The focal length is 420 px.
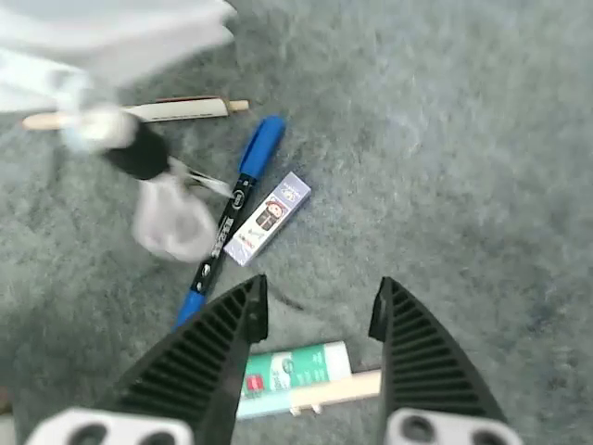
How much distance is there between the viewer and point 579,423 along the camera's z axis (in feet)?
0.744

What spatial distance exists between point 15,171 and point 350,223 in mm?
219

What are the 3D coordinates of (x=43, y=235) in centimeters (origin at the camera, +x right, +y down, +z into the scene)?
(-16.5, 0.8, 26.5)

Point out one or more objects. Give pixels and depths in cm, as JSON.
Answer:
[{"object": "tube", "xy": [288, 375], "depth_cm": 23.0}, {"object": "eraser box", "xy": [270, 216], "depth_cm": 24.4}, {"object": "blue pen", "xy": [227, 227], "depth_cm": 24.9}]

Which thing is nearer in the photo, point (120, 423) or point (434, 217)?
point (120, 423)

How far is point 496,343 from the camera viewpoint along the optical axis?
236 mm

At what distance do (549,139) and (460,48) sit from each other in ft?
0.256

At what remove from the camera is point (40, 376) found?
0.253 m

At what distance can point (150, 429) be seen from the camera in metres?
0.075

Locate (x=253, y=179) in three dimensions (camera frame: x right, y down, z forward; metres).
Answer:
(-0.031, -0.026, 0.249)

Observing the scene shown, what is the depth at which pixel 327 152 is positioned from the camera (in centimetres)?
25.8

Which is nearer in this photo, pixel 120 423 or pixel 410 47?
pixel 120 423

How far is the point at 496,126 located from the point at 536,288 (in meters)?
0.098

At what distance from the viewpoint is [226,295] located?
0.392 feet

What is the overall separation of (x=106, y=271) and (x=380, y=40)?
0.738 feet

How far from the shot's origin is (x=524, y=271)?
9.45 inches

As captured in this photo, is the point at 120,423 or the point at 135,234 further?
the point at 135,234

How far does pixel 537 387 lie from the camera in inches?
9.11
